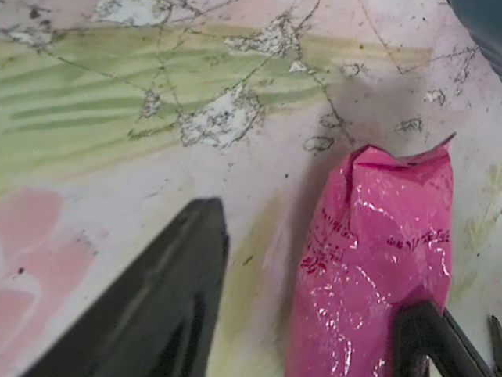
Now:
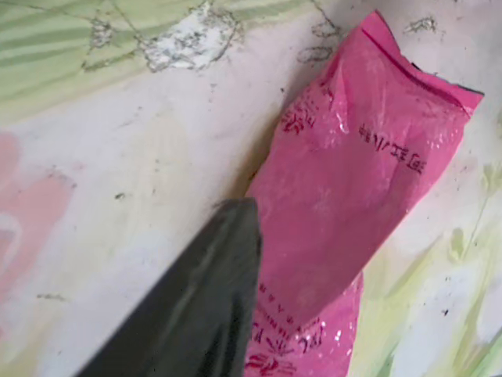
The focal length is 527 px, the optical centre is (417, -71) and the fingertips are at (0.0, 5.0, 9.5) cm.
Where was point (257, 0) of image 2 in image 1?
[281, 86]
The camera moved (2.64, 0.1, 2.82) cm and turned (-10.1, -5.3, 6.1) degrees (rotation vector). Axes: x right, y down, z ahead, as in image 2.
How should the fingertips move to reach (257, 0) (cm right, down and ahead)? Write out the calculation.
Match in image 1: (281, 86)
Lens distortion: small
Without the rotation = (281, 86) rotated by (10.1, 5.3, -6.1) degrees = (348, -3)
Shift in x = 348 - 257 = 91 px
Pixels from centre = 348 - 417 = -69 px
Depth = (focal length · move right - pixels from centre · move ahead) / shift = (527 · 2.64 - (-69) · 2.82) / 91 = (1391.28 - (-194.58)) / 91 = 1585.86 / 91 = 17.4 cm
Right of the camera = (x - centre x) · depth / focal length = (257 - 417) · 17.4 / 527 = -5.3 cm
Down from the camera = (y - centre y) · depth / focal length = (0 - (-71)) · 17.4 / 527 = 2.3 cm
From the fingertips = (right, down, depth) - fingertips = (-5.3, 2.3, 17.4) - (0.0, 5.0, 9.5) = (-5.3, -2.7, 7.9) cm
Between the fingers? no
